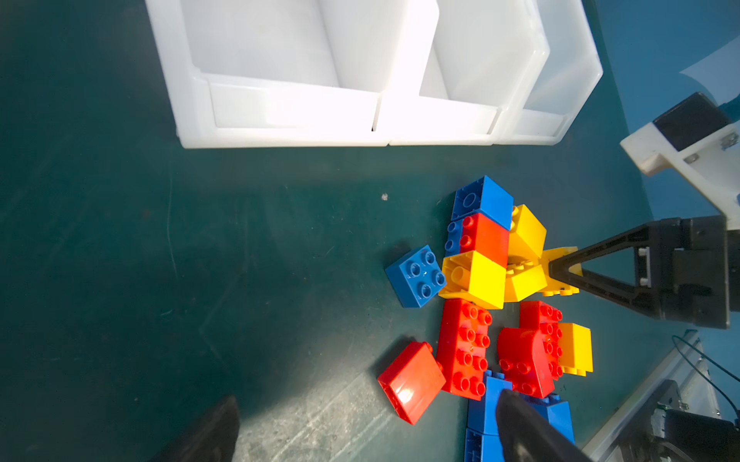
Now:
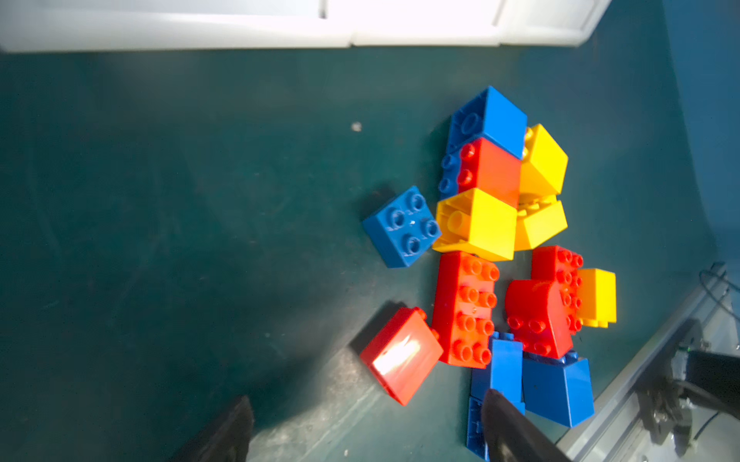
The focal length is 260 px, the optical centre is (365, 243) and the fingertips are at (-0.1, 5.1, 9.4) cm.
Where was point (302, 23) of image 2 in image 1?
[358, 134]
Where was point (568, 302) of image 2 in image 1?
[550, 350]
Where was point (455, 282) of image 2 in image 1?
[456, 323]
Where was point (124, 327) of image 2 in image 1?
[210, 335]
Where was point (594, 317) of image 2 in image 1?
[573, 365]
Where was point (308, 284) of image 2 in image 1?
[342, 314]
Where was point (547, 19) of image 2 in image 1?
[527, 130]
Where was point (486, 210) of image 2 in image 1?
[482, 268]
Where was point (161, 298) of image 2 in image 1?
[238, 316]
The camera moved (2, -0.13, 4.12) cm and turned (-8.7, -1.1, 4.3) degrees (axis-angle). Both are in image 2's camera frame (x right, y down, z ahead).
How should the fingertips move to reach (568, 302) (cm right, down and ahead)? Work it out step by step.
Match in image 1: (550, 350)
Lens distortion: small
With the camera's turn undone = (550, 350) rotated by (8.7, 1.1, -4.3) degrees = (555, 294)
Parallax in x = 555 − 568 = -13 px
Pixels from centre = 555 − 365 = 190 px
Depth = (focal length × move right − pixels from centre × move ahead) ÷ parallax = (260 × 2 − 190 × 4.12) ÷ (-13) = (520 − 782.8) ÷ (-13) = -262.8 ÷ (-13) = 20.2 cm
Right of the camera ≈ 15.8 cm
Down from the camera ≈ 4.3 cm
From the fingertips = (right, down, depth) − fingertips = (15.8, 4.3, 20.2) − (-0.1, 5.1, 9.4) = (15.9, -0.8, 10.8) cm
If I closed now, would that point be between the fingertips? no
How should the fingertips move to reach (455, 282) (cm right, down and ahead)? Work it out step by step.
Match in image 1: (456, 323)
Lens distortion: small
With the camera's turn undone = (456, 323) rotated by (8.7, 1.1, -4.3) degrees = (463, 275)
Parallax in x = 463 − 455 = 8 px, too small to triangulate
Depth by eye ≈ 15.9 cm
Right of the camera ≈ 5.5 cm
Down from the camera ≈ 2.2 cm
From the fingertips = (right, down, depth) − fingertips = (5.5, 2.2, 15.9) − (-0.1, 5.1, 9.4) = (5.6, -2.9, 6.5) cm
If I closed now, would that point be between the fingertips? no
